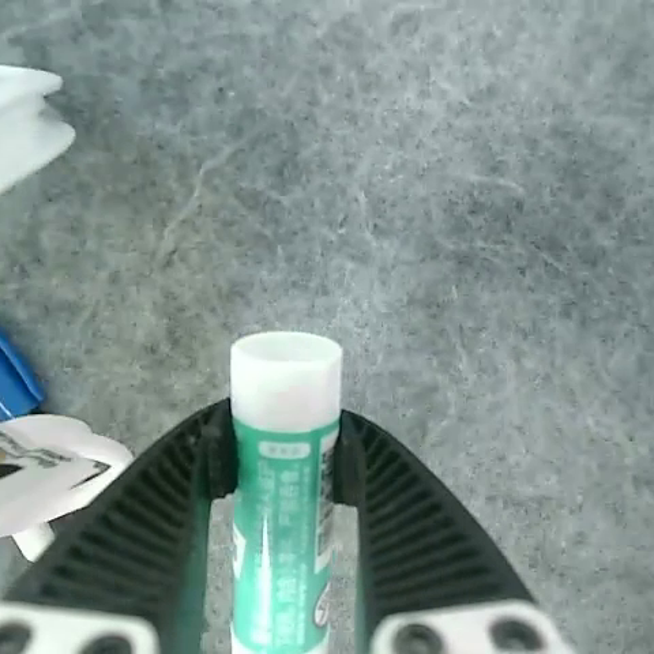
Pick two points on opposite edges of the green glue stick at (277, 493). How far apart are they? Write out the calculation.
Physical span: about 1.9 cm
Endpoints: (235, 493), (331, 493)
Span in pixels = 331 - 235 = 96 px
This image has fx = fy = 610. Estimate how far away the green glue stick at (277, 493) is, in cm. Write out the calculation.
Distance = focal length * physical span / span in pixels = 610 * 1.9 / 96 = 12.1 cm
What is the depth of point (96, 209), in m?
0.198
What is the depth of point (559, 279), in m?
0.199
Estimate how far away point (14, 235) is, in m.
0.199
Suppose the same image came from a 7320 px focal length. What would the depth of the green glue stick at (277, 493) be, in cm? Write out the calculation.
Distance = focal length * physical span / span in pixels = 7320 * 1.9 / 96 = 144.9 cm
